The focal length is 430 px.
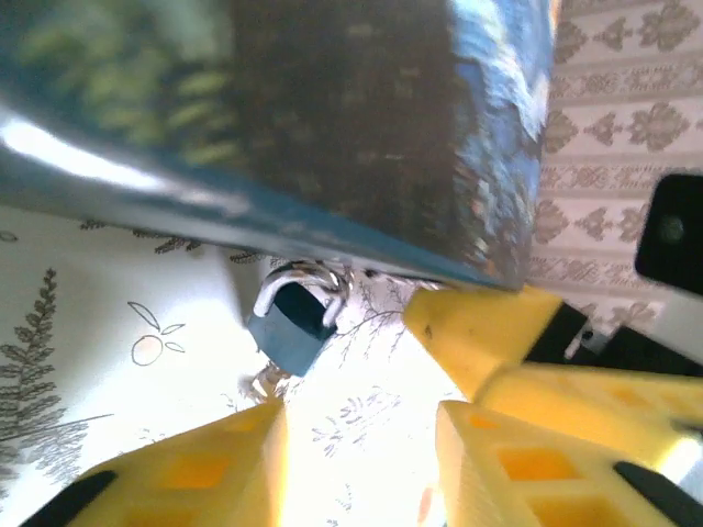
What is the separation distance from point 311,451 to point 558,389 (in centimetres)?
12.0

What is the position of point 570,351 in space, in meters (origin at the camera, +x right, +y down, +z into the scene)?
(0.092, 0.037, 0.181)

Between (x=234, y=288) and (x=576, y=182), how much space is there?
64.5cm

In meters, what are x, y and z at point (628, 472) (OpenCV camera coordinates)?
(0.040, 0.030, 0.061)

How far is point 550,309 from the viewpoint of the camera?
0.165m

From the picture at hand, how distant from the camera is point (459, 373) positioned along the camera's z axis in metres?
0.162

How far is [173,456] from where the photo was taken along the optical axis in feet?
0.229

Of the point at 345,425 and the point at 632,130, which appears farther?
the point at 632,130

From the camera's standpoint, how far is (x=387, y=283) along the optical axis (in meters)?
0.229

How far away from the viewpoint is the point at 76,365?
0.092 m

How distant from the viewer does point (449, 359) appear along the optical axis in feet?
0.522

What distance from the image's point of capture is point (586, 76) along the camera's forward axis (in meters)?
0.645

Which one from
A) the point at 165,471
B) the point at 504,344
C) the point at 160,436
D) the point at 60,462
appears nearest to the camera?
the point at 165,471

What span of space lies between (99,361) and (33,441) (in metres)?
0.019

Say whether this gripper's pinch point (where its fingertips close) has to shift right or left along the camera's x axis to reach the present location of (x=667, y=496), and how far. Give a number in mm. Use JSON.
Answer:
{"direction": "right", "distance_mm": 40}

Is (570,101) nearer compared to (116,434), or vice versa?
(116,434)

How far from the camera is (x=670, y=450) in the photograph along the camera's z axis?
0.079 meters

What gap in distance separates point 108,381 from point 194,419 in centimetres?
3.2

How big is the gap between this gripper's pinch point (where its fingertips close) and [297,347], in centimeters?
3.8

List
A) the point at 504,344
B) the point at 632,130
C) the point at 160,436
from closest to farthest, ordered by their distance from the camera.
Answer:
1. the point at 160,436
2. the point at 504,344
3. the point at 632,130

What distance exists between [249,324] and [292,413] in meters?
0.049

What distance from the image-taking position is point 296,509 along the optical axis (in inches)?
6.79

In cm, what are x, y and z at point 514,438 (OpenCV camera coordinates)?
(2.7, 3.0, 7.2)

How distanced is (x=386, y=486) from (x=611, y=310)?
1.650ft

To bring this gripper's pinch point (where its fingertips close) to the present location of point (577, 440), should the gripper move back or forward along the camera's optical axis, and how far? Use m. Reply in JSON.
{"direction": "back", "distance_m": 0.023}

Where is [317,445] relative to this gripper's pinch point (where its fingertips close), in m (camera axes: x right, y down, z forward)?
(-0.018, 0.043, 0.089)

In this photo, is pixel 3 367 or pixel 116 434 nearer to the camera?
pixel 3 367
